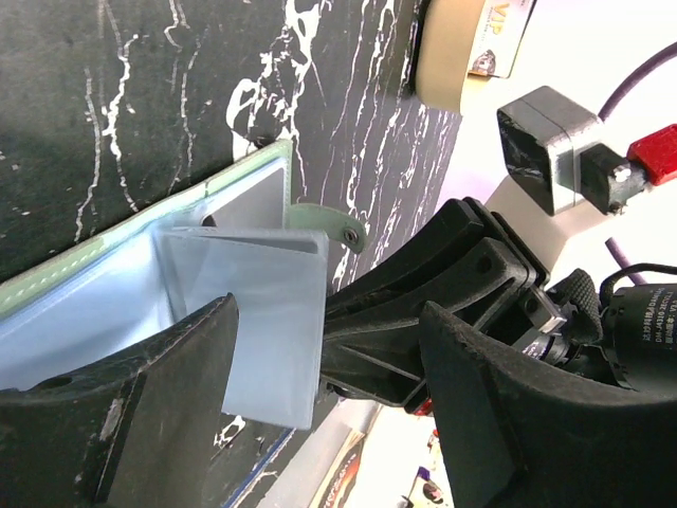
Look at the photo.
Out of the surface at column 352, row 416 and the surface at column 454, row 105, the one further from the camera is the surface at column 352, row 416.
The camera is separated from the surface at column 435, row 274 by 20 cm.
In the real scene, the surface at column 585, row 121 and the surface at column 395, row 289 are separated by 10 cm, point to point.
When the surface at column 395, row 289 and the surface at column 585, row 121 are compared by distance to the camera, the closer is the surface at column 585, row 121.
